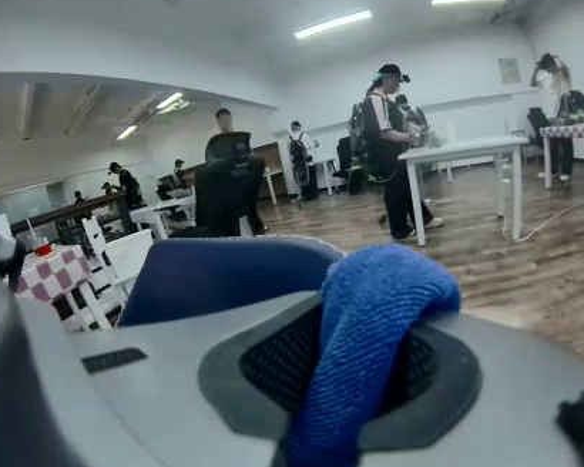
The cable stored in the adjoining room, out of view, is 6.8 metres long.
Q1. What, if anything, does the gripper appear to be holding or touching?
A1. A textured blue fabric item

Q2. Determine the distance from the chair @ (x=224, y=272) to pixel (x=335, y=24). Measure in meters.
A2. Roughly 3.77 m.

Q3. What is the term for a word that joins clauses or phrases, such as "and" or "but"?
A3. Such a word is called a conjunction.

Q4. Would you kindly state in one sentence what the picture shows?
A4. The picture shows a close view of a grey device with blue fabric on it, in a spacious room where several people are standing near white tables.

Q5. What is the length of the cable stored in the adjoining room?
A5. 6.8 metres

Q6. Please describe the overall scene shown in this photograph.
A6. The photograph shows a large indoor room with white walls, a wood-look floor and bright ceiling lights. Several people, some wearing caps and backpack-like equipment, are standing near tables. In the foreground are a grey device with a dark-rimmed opening, a textured blue fabric item and a dark blue panel resembling a chair back.

